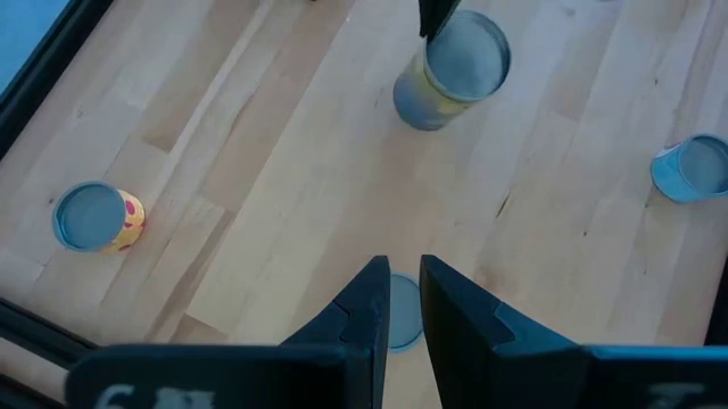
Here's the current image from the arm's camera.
What's the sideways correction so the jaws line up with the can near 97,211? Answer in cm. Tell me briefly.
For the can near 97,211: 25.7 cm left.
The can near 97,211 — how far ahead of the fingertips along the approach axis? Answer in cm. Tell me briefly.
About 21.4 cm, forward only.
